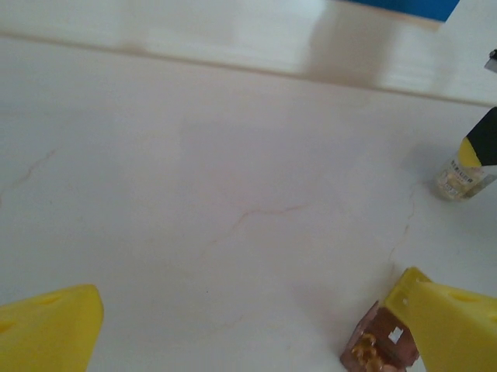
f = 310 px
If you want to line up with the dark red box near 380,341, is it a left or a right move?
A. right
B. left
A.
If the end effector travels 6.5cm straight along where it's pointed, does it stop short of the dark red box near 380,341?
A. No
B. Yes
B.
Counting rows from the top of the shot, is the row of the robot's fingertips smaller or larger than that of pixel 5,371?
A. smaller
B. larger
A.
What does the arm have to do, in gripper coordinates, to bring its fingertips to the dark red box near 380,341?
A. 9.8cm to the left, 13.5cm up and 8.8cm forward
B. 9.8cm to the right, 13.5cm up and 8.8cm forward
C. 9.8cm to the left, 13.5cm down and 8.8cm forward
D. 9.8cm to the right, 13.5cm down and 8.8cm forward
D.
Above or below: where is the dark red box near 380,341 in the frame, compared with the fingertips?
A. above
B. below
B.
